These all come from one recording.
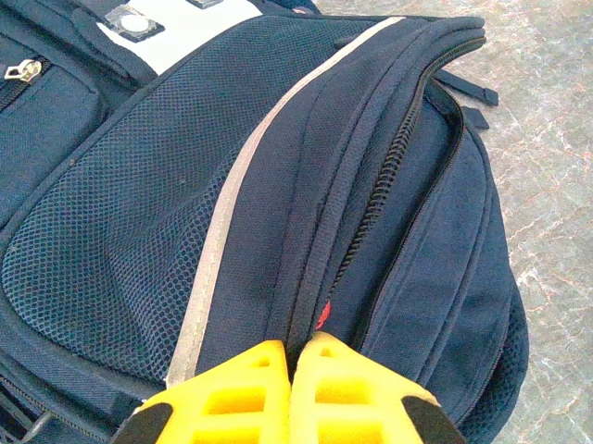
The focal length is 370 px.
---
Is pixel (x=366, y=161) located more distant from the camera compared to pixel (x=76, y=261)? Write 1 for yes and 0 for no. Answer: 0
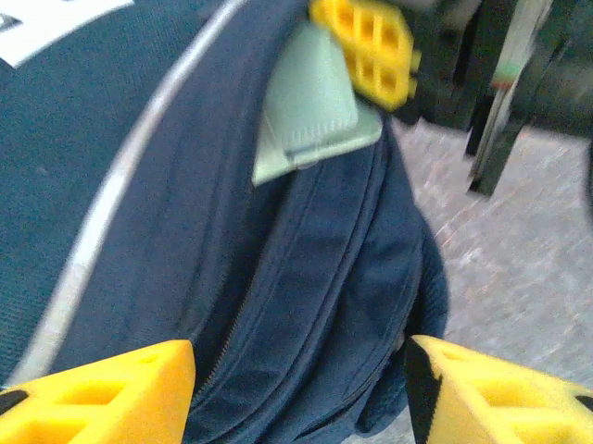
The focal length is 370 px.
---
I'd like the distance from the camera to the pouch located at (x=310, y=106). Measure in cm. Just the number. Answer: 15.4
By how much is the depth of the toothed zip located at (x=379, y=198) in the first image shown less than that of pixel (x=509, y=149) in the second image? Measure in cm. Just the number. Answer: 4.0
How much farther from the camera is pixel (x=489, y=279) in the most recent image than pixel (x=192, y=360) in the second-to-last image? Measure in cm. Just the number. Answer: 19.8
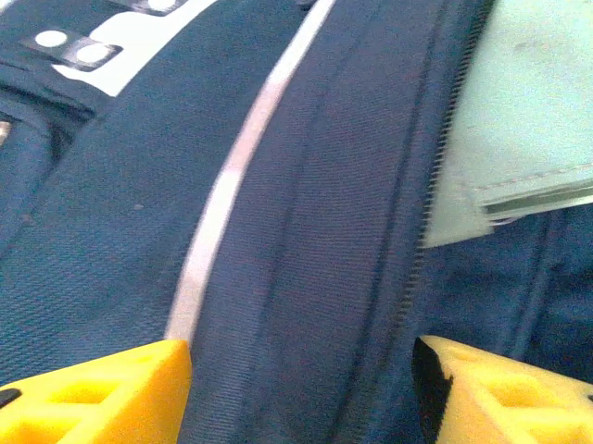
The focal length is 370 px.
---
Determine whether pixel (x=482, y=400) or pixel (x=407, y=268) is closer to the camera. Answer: pixel (x=482, y=400)
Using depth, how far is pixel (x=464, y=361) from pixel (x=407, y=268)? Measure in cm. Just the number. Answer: 2.2
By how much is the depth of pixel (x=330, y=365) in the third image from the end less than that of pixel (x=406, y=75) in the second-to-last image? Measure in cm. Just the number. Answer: 6.1
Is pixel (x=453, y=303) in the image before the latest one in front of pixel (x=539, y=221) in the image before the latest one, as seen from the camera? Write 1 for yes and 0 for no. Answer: 1
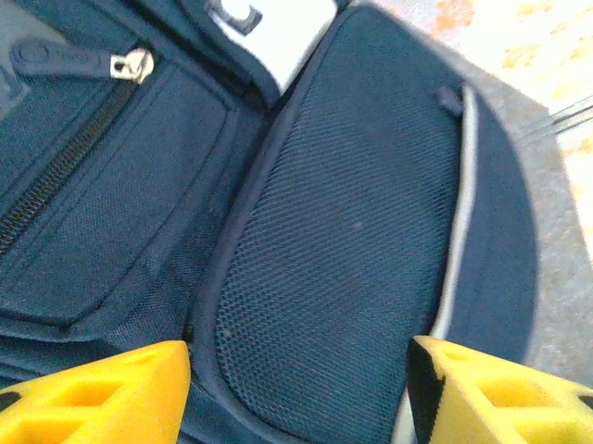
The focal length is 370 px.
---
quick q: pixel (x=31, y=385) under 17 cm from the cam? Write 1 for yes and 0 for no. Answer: 1
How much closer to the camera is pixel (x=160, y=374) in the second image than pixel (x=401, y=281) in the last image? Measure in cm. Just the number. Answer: 9.0
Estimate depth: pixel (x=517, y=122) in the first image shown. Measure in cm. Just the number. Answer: 39.8
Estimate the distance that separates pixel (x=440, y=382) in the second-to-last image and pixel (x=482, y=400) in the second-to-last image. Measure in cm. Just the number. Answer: 1.2
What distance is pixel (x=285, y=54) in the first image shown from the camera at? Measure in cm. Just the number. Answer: 16.9
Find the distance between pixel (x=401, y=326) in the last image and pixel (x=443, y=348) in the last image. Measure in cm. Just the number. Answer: 8.2
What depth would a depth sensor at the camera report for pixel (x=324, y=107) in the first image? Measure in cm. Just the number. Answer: 11.5
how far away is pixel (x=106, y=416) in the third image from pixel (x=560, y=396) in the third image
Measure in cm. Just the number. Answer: 7.7
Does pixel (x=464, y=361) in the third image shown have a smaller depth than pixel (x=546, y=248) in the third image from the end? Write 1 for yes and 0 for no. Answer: 1
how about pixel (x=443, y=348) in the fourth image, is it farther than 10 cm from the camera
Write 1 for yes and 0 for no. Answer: 0
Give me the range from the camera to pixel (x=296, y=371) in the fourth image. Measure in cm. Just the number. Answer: 13.0
